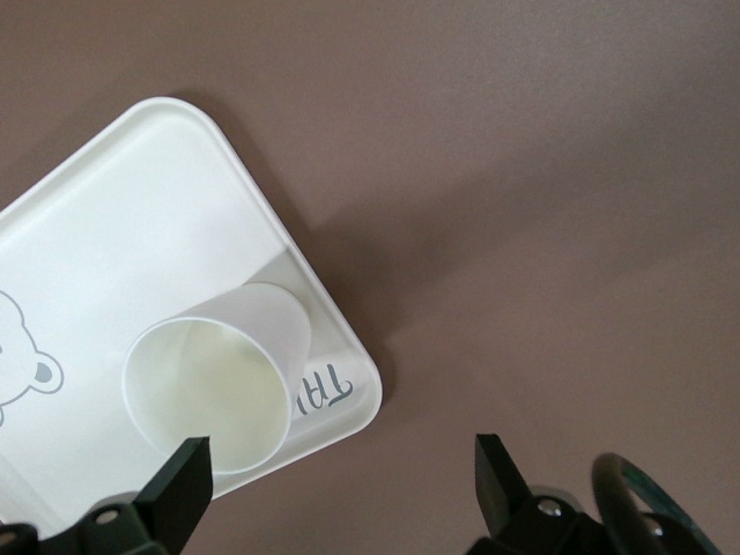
Query: side-to-side offset of the tray located at (x=105, y=230) from fingertips
[inches]
Result: left 5.8
Query: In the gripper frame, how far must I translate up or down so I'm aligned with the tray located at (x=105, y=230)? [inches]
Result: up 3.0
Query: In gripper-forward terms, how far away is the tray located at (x=105, y=230) from the tips? [inches] Just the number.
Result: 4.4
